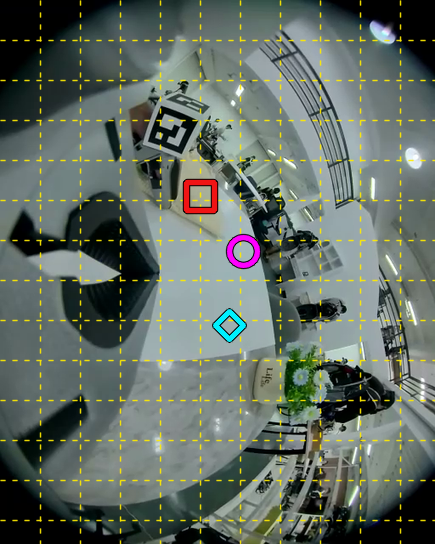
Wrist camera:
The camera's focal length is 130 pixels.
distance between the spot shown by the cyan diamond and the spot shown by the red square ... 377 millimetres
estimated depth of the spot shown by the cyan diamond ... 281 millimetres
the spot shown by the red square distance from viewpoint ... 362 millimetres
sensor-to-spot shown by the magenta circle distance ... 503 millimetres
